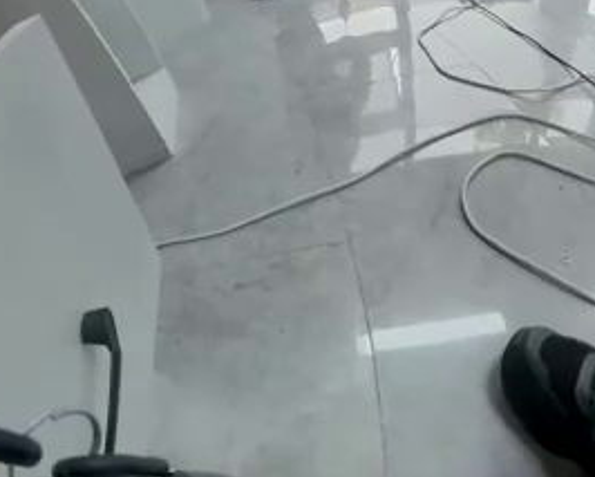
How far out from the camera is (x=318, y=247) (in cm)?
53.5

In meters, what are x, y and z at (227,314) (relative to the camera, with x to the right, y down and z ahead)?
(-0.097, 0.109, 0.480)

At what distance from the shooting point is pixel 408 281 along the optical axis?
0.485 m

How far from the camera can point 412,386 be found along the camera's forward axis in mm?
398

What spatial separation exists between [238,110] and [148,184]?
0.923 ft

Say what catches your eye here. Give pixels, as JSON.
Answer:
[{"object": "black bar handle", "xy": [101, 328]}]

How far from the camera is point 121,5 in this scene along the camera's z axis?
73.3 centimetres

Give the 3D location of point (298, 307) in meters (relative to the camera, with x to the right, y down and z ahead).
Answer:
(0.004, 0.093, 0.476)

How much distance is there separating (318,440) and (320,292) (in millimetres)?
196

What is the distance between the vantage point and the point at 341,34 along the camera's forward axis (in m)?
0.972

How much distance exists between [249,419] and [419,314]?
0.823 ft

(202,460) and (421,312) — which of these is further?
(421,312)

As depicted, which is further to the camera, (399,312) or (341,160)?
(341,160)

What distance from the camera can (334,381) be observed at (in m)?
0.408

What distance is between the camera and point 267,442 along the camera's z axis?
1.197ft

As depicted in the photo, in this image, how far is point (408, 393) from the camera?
394 mm

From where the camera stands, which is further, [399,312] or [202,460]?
[399,312]

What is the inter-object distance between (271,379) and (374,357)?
5.09 inches
